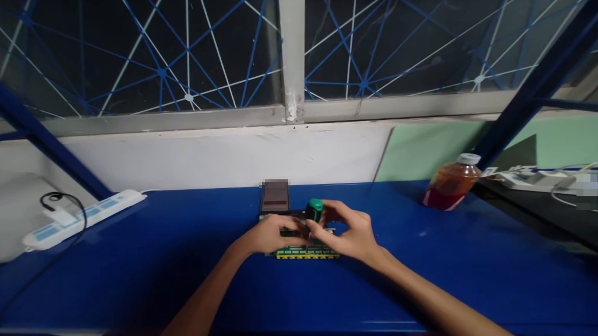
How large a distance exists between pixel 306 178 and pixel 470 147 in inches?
17.97

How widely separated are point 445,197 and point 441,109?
0.35 meters

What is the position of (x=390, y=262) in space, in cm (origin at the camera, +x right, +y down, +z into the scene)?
(12.2, 16.9, 26.7)

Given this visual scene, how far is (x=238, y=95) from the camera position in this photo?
451 millimetres

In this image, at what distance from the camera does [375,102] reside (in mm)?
543

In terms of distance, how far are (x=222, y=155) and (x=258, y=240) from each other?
336 millimetres

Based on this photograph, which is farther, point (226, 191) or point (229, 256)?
point (226, 191)

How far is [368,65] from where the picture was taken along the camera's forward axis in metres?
0.48

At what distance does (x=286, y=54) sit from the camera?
1.291 feet

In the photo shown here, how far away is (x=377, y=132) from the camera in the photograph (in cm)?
49.1

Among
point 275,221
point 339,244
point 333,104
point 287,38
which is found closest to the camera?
point 339,244

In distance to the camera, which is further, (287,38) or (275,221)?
(287,38)

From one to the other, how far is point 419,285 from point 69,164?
3.012ft

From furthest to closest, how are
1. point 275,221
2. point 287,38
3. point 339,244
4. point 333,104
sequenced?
point 333,104, point 287,38, point 275,221, point 339,244

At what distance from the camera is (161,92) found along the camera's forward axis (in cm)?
42.3

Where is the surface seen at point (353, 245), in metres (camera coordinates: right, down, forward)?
(0.072, 0.138, 0.258)

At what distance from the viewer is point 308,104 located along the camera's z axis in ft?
1.75

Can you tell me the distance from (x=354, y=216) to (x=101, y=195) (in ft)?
2.61

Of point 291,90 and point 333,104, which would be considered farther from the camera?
point 333,104

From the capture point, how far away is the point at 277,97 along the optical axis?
0.47m

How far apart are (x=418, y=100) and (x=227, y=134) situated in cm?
55.7

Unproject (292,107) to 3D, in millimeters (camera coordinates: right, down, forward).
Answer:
(-21, -214, 479)

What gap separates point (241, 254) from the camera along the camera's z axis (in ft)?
0.88
